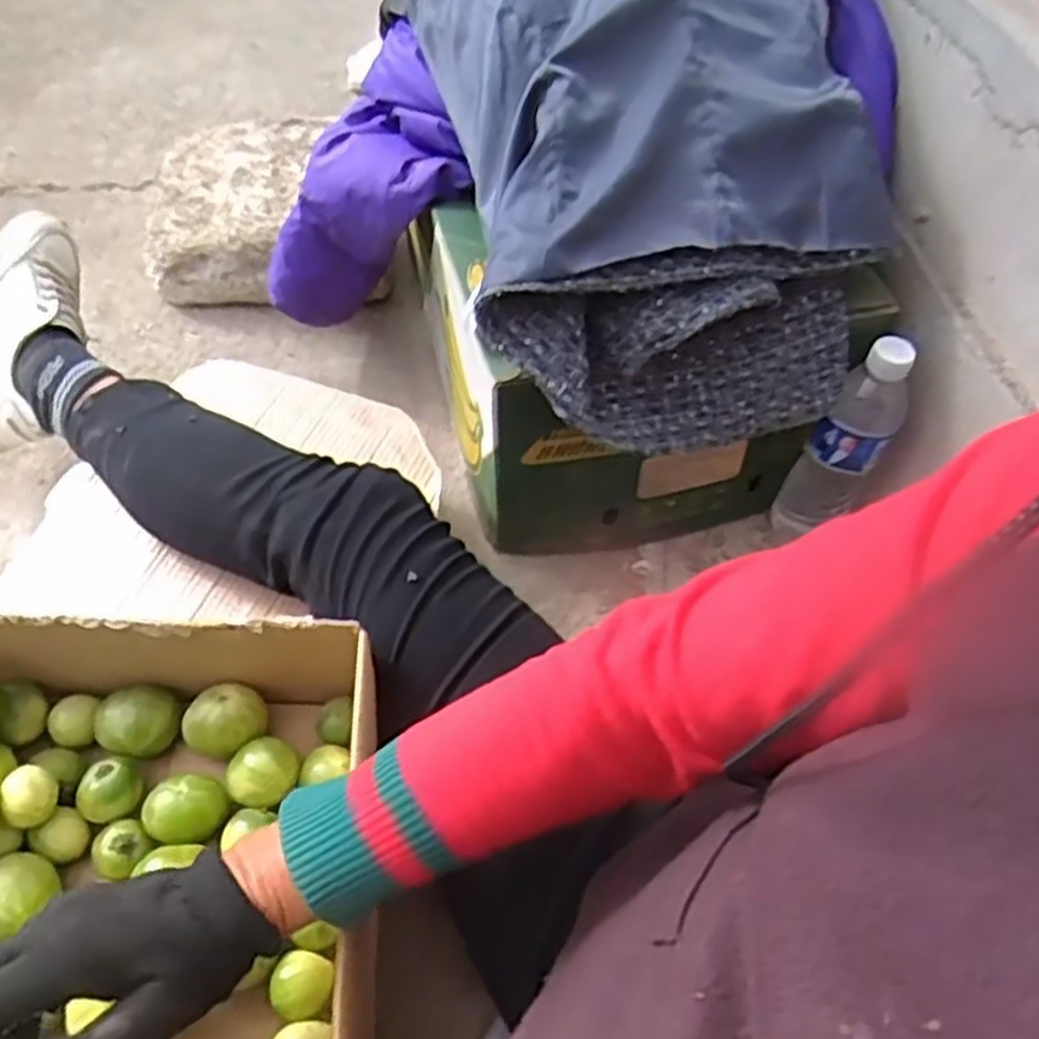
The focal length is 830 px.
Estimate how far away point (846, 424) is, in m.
0.674
